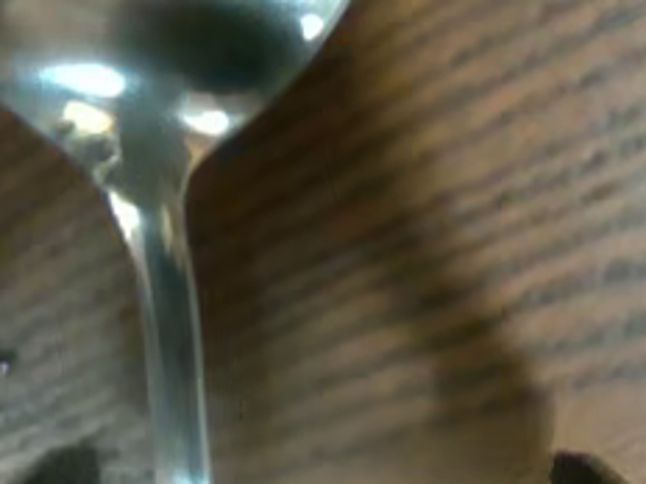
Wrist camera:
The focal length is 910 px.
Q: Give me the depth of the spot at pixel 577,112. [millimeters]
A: Maybe 86 millimeters.
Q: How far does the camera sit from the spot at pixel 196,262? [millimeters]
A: The depth is 97 millimeters.
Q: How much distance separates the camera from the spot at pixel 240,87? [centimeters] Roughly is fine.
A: Maybe 7 centimeters.
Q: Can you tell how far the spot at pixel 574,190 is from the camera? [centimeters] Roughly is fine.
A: 9 centimeters.
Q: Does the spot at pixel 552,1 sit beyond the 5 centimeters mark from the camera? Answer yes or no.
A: yes
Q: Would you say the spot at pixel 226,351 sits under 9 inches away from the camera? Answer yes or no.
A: yes
